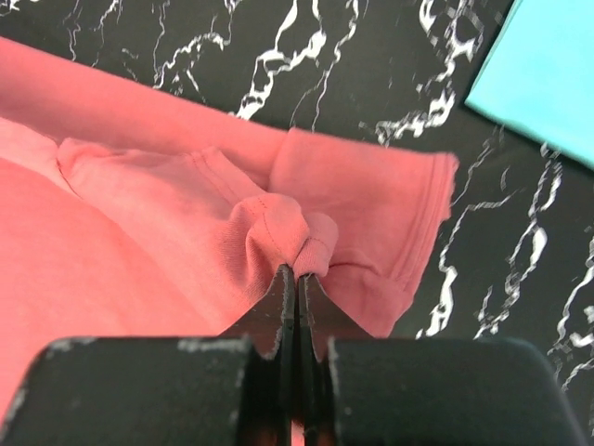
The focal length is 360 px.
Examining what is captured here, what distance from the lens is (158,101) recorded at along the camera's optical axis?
0.267m

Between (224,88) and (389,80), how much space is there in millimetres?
125

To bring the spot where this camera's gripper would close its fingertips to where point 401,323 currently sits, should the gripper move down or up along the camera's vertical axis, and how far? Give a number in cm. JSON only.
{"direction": "down", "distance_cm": 5.2}

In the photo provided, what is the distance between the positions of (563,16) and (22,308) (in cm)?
45.0

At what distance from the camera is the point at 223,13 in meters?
0.275

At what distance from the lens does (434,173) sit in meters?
0.258

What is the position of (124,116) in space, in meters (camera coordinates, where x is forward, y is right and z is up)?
(0.265, -0.129, 0.081)

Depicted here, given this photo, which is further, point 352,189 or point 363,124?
point 363,124

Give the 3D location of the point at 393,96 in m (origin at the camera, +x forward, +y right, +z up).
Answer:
(0.274, 0.071, 0.099)

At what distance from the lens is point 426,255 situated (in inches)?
9.77

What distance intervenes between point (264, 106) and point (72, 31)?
15.8cm

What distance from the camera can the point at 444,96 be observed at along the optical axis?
10.78 inches

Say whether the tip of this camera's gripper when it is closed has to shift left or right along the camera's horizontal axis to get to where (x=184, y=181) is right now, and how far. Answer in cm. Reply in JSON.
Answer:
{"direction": "left", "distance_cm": 6.6}

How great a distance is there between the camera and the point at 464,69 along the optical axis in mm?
274

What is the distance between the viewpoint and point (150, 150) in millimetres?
261

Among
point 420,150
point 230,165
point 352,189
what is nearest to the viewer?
point 230,165

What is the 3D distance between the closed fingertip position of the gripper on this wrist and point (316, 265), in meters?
0.012

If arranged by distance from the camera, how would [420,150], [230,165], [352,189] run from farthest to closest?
[420,150]
[352,189]
[230,165]

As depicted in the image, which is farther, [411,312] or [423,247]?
[411,312]

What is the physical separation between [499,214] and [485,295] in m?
0.062

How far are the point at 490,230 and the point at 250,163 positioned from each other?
185mm

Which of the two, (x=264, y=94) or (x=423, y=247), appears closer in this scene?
(x=423, y=247)

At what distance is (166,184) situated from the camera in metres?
0.203

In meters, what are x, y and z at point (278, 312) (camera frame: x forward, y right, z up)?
(0.096, -0.006, -0.022)

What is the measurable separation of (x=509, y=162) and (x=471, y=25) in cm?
10.9

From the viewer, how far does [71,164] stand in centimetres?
21.4

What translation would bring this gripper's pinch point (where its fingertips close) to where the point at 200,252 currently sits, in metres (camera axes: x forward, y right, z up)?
(0.030, -0.047, 0.007)
